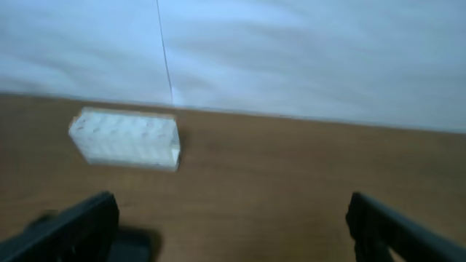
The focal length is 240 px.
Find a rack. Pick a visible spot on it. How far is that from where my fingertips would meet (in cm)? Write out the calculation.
Where the fingertips would meet: at (232, 206), depth ≈ 9.9 cm
Rack: at (125, 138), depth ≈ 41.2 cm
Ahead = object depth − fingertip depth = 41.2 − 9.9 = 31.3 cm
Right of the fingertips ≈ -18.4 cm
Down from the fingertips ≈ -2.1 cm
Distance = √(ahead² + right² + down²) = √(31.3² + (-18.4)² + (-2.1)²) = 36.4 cm
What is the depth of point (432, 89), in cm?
50.6
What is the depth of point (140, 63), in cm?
52.1
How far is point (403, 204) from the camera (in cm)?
44.2
